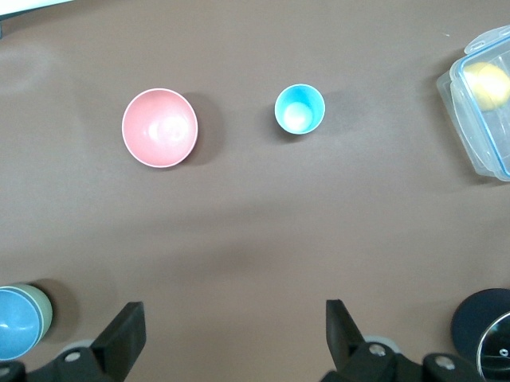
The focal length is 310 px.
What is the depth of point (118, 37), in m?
0.568
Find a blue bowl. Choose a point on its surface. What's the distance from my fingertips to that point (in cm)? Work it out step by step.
Where the fingertips would meet: at (236, 304), depth ~ 16.4 cm
Blue bowl: at (300, 107), depth ~ 54.4 cm
Forward = object depth - fingertip depth = 54.4 - 16.4 = 38.0 cm
Right of the fingertips ~ 8.7 cm
Down from the fingertips ~ -21.0 cm
Straight-line distance = sqrt(forward**2 + right**2 + down**2) = sqrt(38.0**2 + 8.7**2 + (-21.0)**2) = 44.3 cm
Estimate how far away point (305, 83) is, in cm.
54.5
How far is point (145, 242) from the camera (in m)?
0.603
